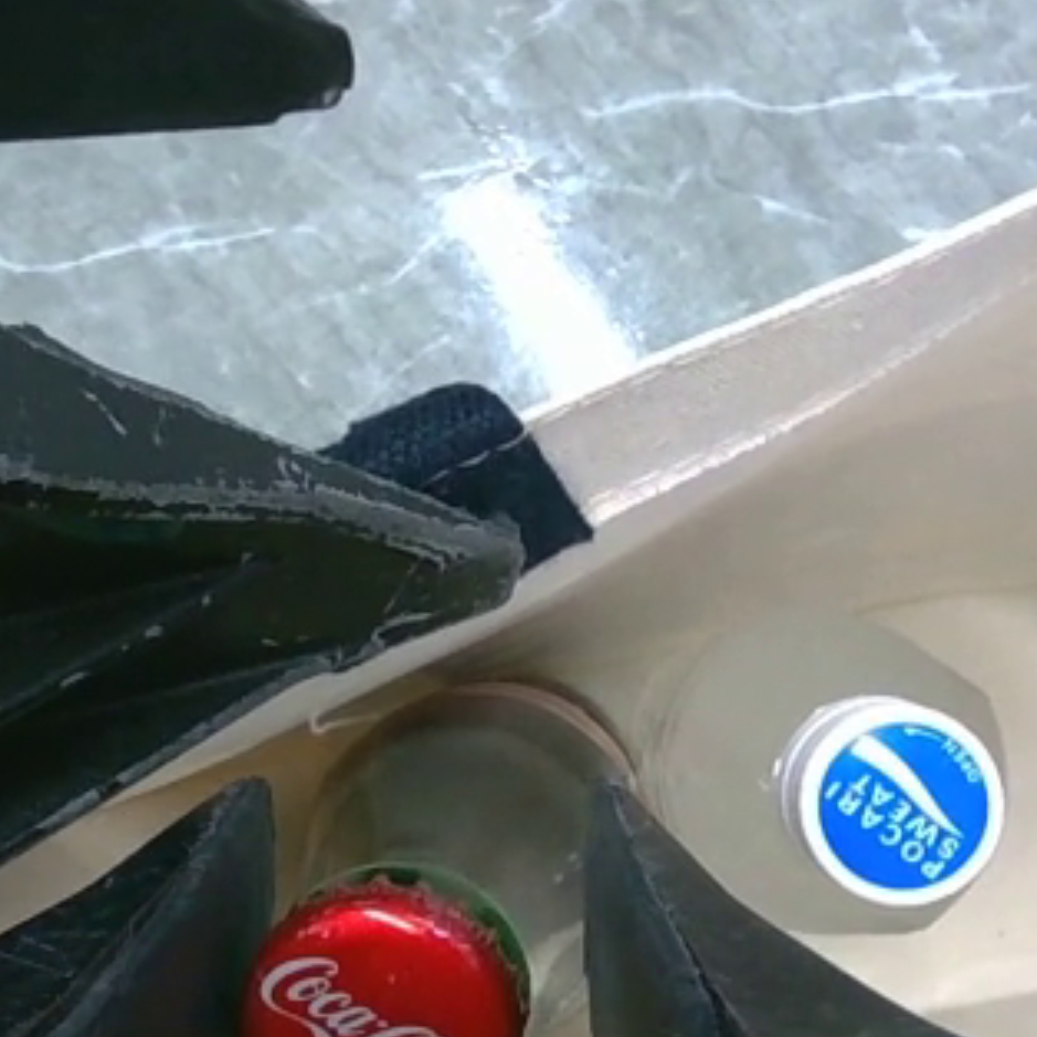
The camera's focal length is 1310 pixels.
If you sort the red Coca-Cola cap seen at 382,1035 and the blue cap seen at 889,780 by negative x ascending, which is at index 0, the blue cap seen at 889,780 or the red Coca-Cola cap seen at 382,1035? the blue cap
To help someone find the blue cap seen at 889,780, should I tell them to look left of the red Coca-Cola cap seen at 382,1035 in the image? no
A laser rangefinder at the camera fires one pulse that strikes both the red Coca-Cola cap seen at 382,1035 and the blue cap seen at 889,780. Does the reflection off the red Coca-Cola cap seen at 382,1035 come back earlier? yes
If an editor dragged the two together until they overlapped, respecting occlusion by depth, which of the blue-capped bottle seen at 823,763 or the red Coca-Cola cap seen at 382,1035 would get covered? the blue-capped bottle
